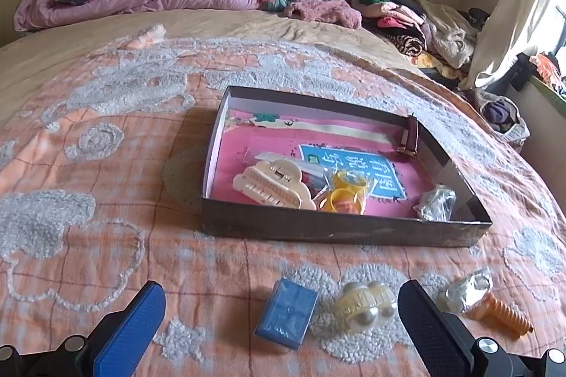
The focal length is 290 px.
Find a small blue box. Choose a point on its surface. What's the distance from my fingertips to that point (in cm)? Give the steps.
Where the fingertips would meet: pixel (278, 281), depth ≈ 13.1 cm
Small blue box: pixel (287, 315), depth ≈ 17.8 cm
Forward = object depth − fingertip depth = 17.8 − 13.1 = 4.7 cm
Right of the fingertips ≈ 0.6 cm
Down from the fingertips ≈ 3.6 cm
Distance = √(forward² + right² + down²) = √(4.7² + 0.6² + 3.6²) = 6.0 cm
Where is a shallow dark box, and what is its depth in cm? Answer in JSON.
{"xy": [341, 231], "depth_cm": 23.7}
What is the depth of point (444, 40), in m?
1.33
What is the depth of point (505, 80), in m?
1.36
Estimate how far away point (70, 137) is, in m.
0.28
